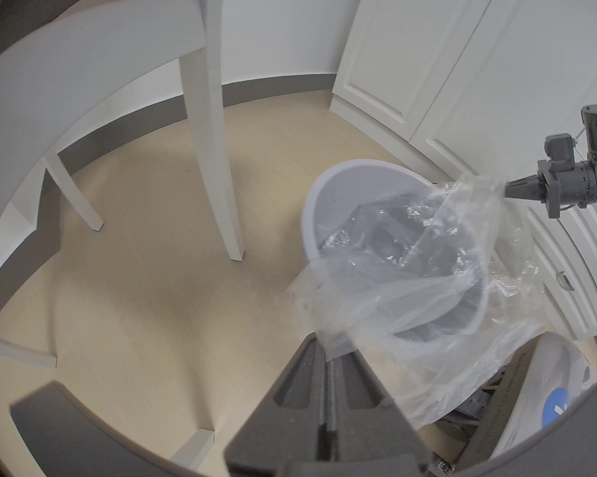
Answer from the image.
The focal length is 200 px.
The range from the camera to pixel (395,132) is 64 cm.
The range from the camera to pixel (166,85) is 47 cm.
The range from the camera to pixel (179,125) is 56 cm.
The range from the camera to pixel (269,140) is 58 cm.
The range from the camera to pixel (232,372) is 29 cm.
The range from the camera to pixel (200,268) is 37 cm.
